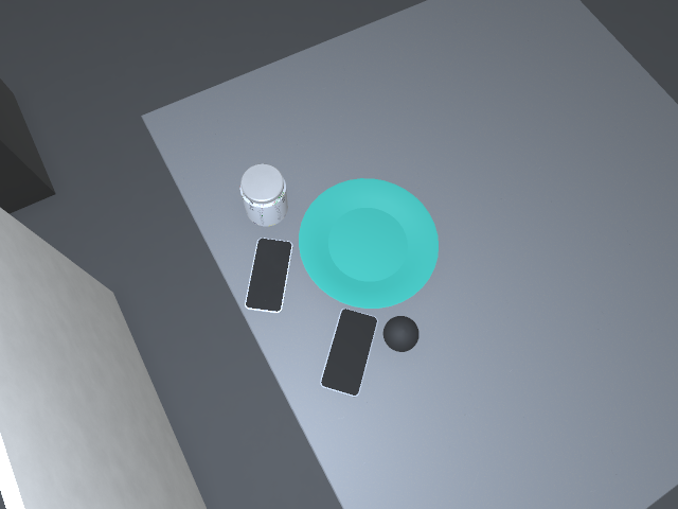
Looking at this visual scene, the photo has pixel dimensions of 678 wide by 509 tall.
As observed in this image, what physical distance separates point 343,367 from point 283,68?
671 mm

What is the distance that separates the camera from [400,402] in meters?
0.86

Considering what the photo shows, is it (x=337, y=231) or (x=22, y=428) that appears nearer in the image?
(x=22, y=428)

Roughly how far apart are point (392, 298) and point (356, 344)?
0.350ft

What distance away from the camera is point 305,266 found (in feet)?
3.00

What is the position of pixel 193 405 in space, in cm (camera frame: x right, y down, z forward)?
(-46.4, 48.0, 156.3)

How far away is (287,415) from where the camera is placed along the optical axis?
5.145 ft

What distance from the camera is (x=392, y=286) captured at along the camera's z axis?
92.0 cm

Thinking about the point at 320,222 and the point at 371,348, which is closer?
the point at 371,348

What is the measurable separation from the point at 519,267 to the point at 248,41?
1.65m

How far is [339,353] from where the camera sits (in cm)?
87.2

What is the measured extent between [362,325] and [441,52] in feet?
2.21

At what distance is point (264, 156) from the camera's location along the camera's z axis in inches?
40.01

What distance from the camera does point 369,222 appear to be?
38.24 inches

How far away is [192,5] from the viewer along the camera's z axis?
7.050ft

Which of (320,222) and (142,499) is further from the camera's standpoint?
(142,499)

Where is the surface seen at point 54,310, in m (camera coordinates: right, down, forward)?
(-0.623, 0.122, 1.075)
